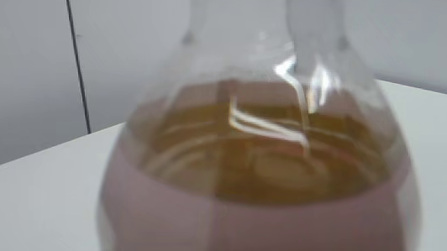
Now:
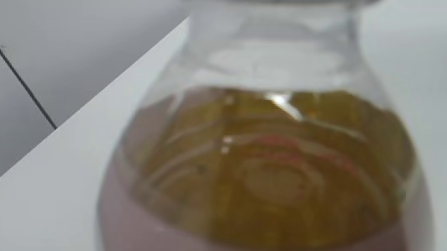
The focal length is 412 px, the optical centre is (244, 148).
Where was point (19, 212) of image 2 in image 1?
[27, 195]
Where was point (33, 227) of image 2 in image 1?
[35, 213]
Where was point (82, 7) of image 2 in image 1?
[161, 34]
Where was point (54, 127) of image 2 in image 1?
[88, 129]
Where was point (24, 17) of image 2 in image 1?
[108, 23]
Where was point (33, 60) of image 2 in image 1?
[98, 63]
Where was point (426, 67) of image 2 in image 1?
out of view
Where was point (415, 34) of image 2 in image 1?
out of view
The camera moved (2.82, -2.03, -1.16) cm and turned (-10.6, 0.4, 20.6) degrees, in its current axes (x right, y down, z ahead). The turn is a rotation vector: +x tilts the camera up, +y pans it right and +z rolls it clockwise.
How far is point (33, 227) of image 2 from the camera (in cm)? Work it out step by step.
Same point in image 1: (35, 213)
Lens distortion: small
With the camera's turn undone = (35, 213) rotated by (10.6, -0.4, -20.6) degrees = (59, 206)
Disparity in x = 59 - 33 = 26 px
Pixels from centre = 59 - 244 = -185 px
Depth = (focal length · move right - pixels from centre · move ahead) / disparity = (412 · 2.82 - (-185) · (-1.16)) / 26 = (1161.84 - 214.6) / 26 = 947.24 / 26 = 36.4 cm
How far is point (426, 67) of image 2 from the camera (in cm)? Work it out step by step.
Same point in image 1: out of view, so can't triangulate
Estimated depth ≈ 37.3 cm
